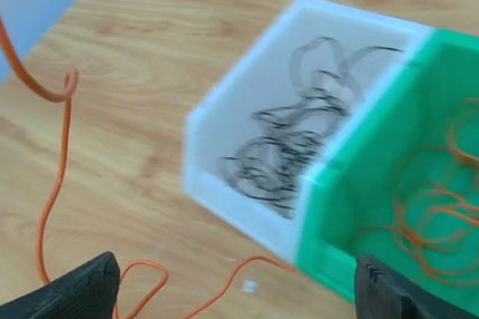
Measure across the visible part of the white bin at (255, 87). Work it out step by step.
Physical span ~ 18.6 cm
Edges: (223, 218), (351, 6)
Span in the image = sqrt((351 - 223)**2 + (218 - 6)**2) = 248 px
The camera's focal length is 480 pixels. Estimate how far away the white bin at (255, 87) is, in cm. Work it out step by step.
Distance from the camera = focal length * physical span / span in the image = 480 * 18.6 / 248 = 36.0 cm
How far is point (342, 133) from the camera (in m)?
0.302
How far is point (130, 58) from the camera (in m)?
0.562
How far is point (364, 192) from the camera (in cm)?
32.4
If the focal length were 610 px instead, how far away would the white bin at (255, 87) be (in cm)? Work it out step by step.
Distance from the camera = focal length * physical span / span in the image = 610 * 18.6 / 248 = 45.8 cm
